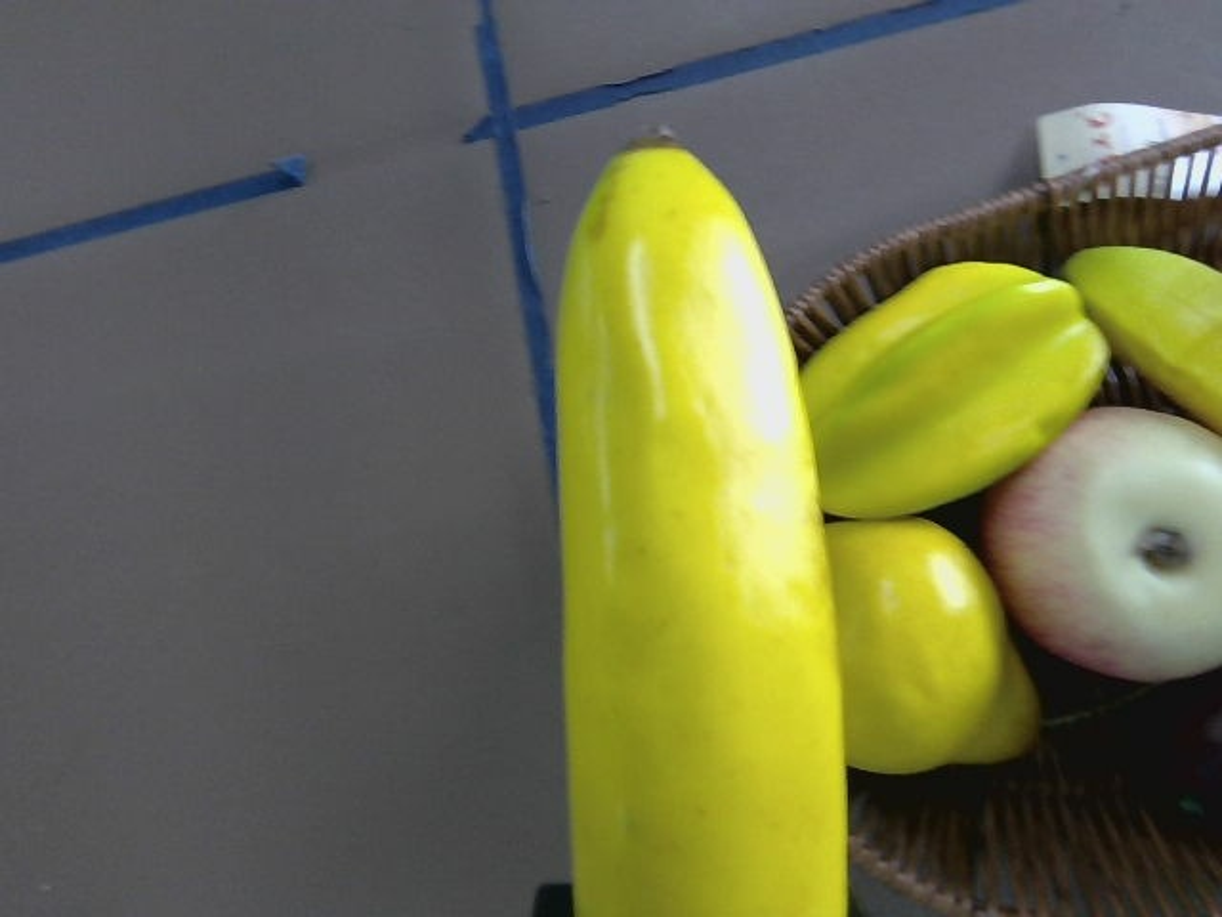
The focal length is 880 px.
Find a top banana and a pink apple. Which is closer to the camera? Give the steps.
Top banana: pixel (701, 679), depth ~ 11.5 cm
Pink apple: pixel (1100, 533), depth ~ 24.0 cm
Comparison: 11.5 < 24.0
Closer: top banana
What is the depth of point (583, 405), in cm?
13.0
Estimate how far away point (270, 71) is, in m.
0.389
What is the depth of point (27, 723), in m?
0.382
